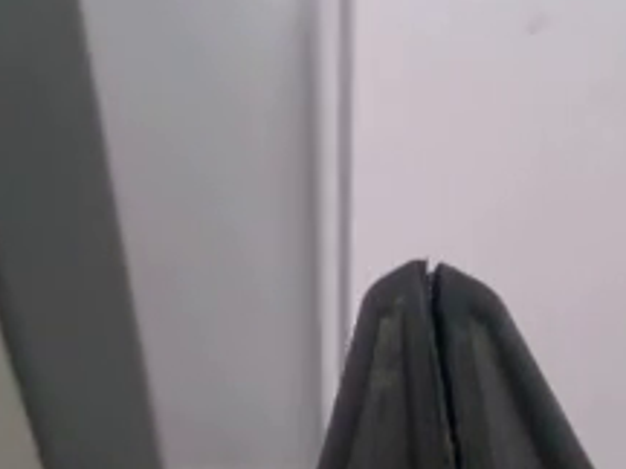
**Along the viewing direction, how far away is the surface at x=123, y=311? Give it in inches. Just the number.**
35.9

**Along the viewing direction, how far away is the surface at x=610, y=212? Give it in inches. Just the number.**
21.4

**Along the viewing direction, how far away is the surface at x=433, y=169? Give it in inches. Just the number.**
20.4

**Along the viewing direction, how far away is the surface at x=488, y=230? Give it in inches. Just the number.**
21.5

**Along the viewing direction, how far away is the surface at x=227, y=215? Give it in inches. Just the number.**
36.6

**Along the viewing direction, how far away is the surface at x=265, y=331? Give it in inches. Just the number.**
40.4

